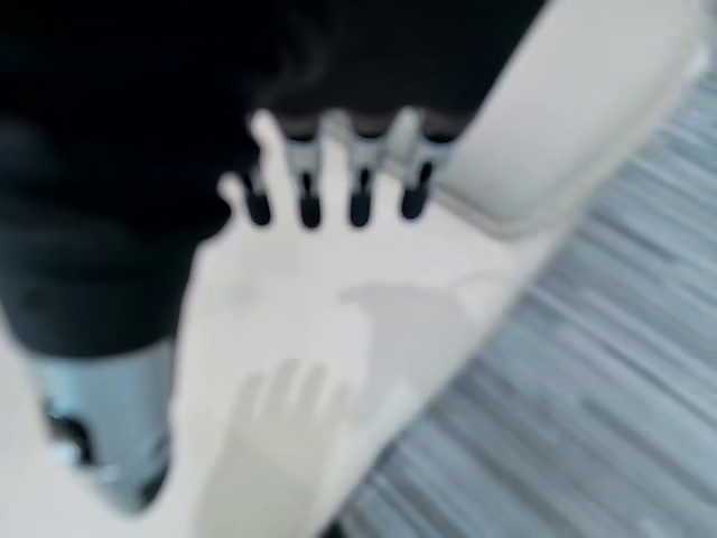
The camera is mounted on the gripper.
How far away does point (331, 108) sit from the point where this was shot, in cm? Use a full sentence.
Along the camera's viewing axis, point (331, 108) is 6.7 cm out.

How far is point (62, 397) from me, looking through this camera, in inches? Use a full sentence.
The camera sees point (62, 397) at a depth of 3.0 in.

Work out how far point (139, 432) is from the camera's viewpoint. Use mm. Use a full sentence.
The camera sees point (139, 432) at a depth of 89 mm.

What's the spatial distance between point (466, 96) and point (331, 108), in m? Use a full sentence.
The actual distance between point (466, 96) and point (331, 108) is close to 0.027 m.

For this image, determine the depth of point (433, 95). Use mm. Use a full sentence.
Point (433, 95) appears at a camera distance of 69 mm.

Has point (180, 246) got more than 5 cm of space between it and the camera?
Yes.

